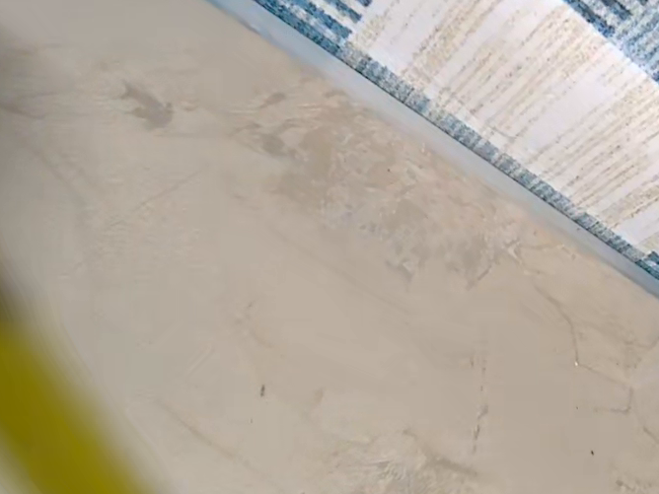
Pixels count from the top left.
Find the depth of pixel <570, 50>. I'd estimate 35.3 cm.
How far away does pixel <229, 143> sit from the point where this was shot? The camera is 34.8 cm from pixel <229, 143>.
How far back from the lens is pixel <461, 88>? Maybe 40.5 cm.
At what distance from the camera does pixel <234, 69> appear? Maybe 36.3 cm.
